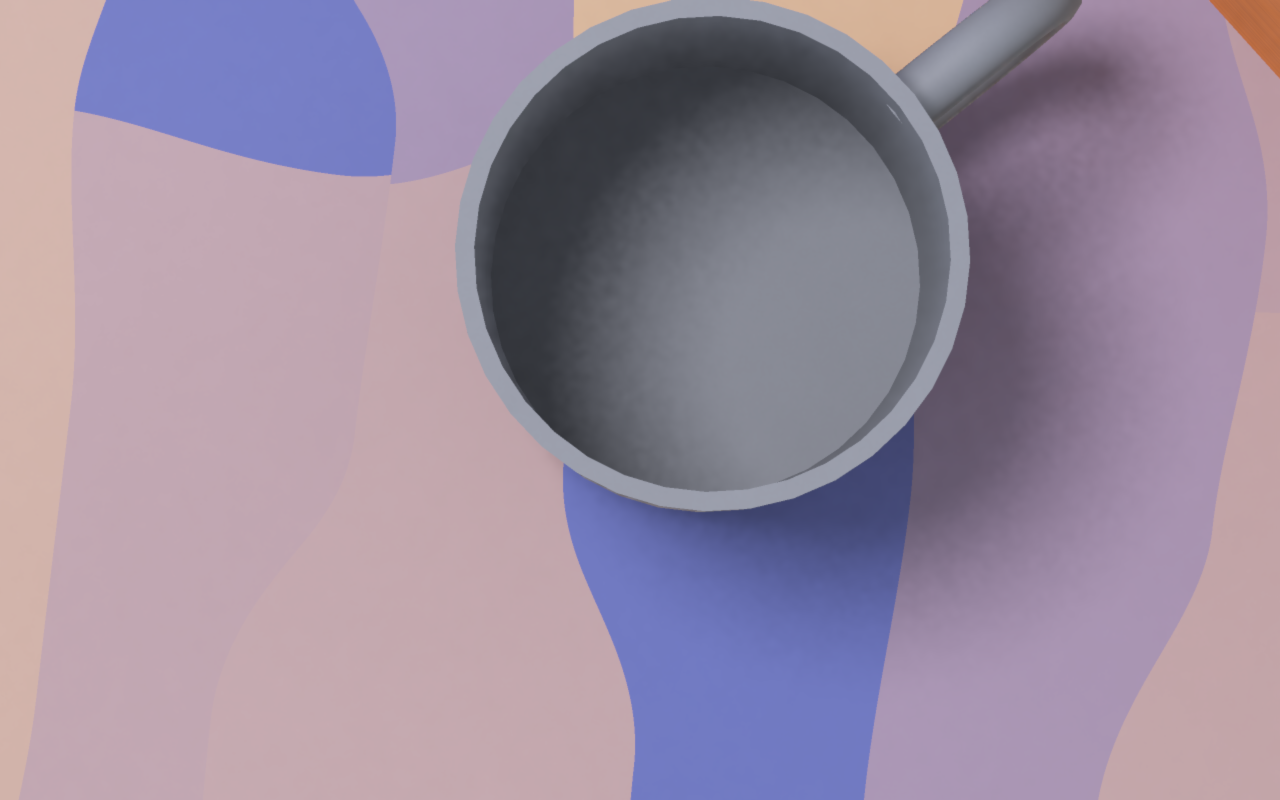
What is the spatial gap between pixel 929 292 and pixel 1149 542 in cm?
6.7

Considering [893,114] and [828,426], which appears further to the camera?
[828,426]

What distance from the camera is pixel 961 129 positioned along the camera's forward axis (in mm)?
733

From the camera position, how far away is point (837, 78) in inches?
27.03

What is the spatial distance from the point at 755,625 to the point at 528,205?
83 millimetres

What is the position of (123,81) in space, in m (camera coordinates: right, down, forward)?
(-0.090, -0.056, 0.733)

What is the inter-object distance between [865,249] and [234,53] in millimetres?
115

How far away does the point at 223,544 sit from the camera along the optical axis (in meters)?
0.731

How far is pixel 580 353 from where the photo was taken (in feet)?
2.388

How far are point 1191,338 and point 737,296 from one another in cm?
8.0

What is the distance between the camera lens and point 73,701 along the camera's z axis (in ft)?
2.395

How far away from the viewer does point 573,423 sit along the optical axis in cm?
72.7

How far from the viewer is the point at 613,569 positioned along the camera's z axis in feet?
2.397

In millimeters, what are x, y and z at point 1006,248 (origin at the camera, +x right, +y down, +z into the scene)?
(64, -26, 732)

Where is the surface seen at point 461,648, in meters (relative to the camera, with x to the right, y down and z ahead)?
(-0.031, 0.043, 0.730)

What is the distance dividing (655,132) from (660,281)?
2.6 cm

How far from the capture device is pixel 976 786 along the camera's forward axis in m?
0.730

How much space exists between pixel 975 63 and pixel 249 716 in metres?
0.175

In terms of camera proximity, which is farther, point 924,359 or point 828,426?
point 828,426

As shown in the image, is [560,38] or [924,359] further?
[560,38]

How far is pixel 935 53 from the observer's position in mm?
666
